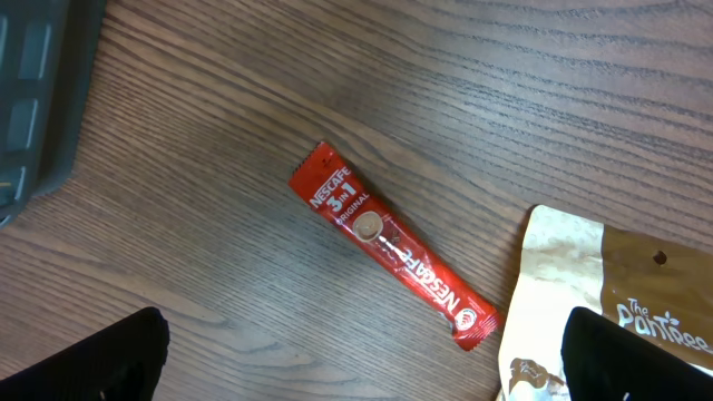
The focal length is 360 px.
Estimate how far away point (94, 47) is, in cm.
20.3
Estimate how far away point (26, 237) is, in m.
0.25
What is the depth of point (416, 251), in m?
0.21
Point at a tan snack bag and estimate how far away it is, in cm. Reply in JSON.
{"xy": [599, 267], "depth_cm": 20.4}
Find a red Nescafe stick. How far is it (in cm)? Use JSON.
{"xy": [325, 184], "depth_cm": 20.9}
